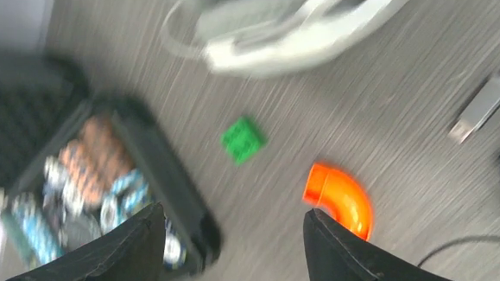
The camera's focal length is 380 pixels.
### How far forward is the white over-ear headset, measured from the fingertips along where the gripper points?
The white over-ear headset lies ahead of the gripper tips, along the gripper axis, by 12.7 cm.

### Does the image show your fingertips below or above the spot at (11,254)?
In the image, the fingertips are above the spot at (11,254).

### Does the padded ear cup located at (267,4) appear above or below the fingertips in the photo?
The padded ear cup located at (267,4) appears above the fingertips in the photo.

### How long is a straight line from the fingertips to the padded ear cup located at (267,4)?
Straight-line range from the fingertips to the padded ear cup located at (267,4): 13.9 cm.

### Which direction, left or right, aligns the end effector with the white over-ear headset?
From the hand's current position, the white over-ear headset is to the right.

